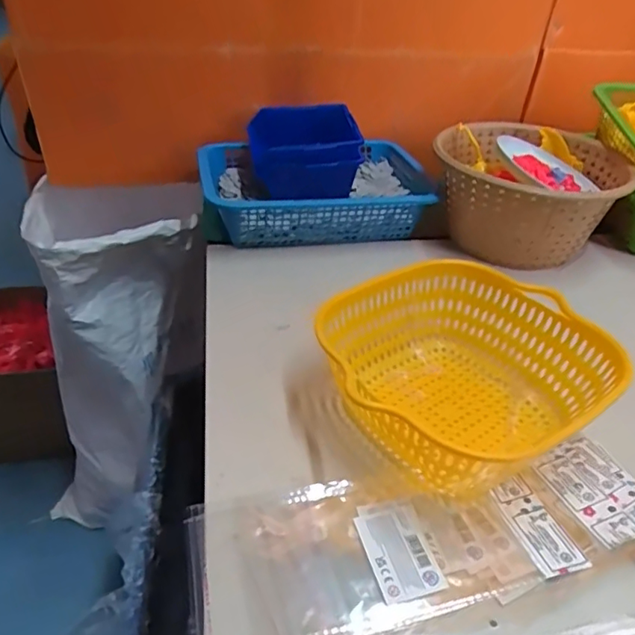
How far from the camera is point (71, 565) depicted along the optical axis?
117.2cm

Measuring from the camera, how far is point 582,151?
2.306ft

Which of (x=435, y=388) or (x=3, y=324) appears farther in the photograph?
(x=3, y=324)

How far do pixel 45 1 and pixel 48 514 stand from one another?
107.9 centimetres

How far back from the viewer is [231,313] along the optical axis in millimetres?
548

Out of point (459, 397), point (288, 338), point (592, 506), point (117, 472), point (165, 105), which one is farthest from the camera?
point (117, 472)

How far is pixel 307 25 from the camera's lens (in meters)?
0.834

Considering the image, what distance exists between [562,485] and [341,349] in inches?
7.57

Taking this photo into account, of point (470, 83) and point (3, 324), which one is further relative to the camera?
point (3, 324)

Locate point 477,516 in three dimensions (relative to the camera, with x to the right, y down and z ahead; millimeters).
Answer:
(110, 137, 374)

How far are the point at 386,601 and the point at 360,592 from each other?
0.63 inches

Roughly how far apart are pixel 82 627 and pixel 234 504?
0.547 metres

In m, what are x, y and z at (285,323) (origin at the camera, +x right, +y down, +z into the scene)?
(-0.031, 0.006, 0.539)

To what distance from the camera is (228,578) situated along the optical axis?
33.0 cm

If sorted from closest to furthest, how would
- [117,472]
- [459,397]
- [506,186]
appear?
[459,397], [506,186], [117,472]

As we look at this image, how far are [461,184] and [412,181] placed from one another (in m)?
0.137

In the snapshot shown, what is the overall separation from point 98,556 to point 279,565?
3.279 feet

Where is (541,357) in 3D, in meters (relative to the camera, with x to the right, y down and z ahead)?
(0.190, 0.034, 0.461)

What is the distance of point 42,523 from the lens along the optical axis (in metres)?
1.169

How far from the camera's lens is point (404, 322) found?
0.501m

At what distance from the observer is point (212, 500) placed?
371mm

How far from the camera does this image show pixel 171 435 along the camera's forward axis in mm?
834

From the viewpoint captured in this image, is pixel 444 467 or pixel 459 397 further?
pixel 459 397
